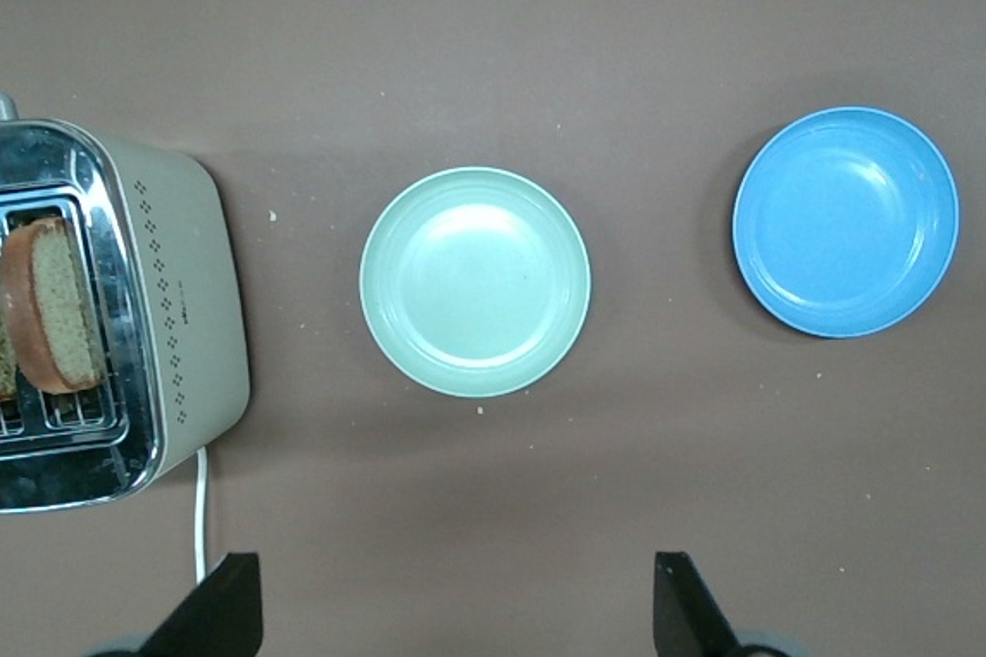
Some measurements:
<question>If a marble started at the blue plate at column 845, row 221 and rolled straight toward the right edge of the photo, would it cross the photo's centre line?</question>
<answer>no</answer>
<question>Which side should I shove the toaster at column 180, row 307 from, right or left, so it slides out of the frame across the more distant side edge?</question>
<answer>left</answer>
